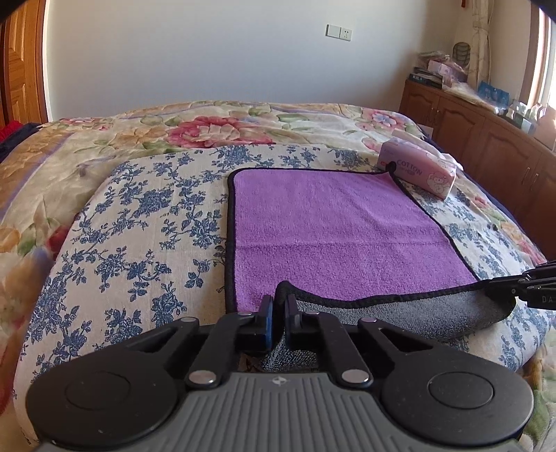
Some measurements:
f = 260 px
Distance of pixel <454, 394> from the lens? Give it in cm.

4.5

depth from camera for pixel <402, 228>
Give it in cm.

30.5

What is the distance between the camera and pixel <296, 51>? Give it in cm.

127.2

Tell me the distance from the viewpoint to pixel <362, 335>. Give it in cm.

8.5

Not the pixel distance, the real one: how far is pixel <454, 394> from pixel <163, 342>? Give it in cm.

9.2

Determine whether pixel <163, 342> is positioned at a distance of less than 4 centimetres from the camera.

no

